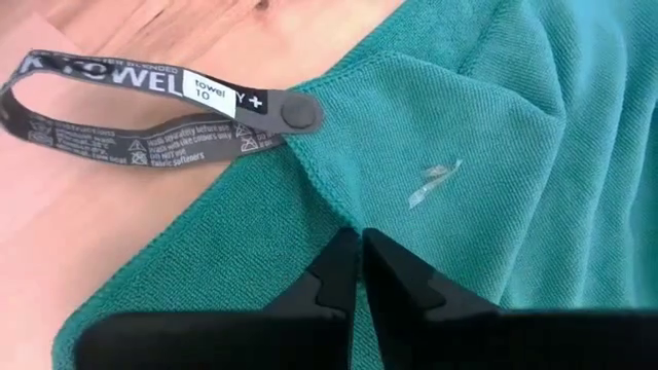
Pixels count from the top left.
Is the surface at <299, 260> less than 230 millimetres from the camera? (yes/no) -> Yes
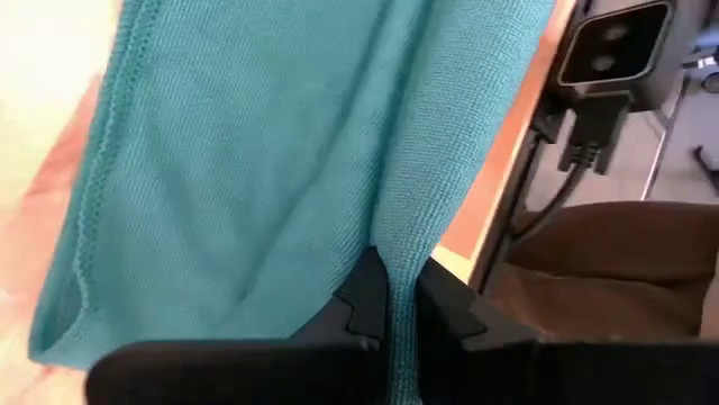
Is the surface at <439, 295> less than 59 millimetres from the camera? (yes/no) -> No
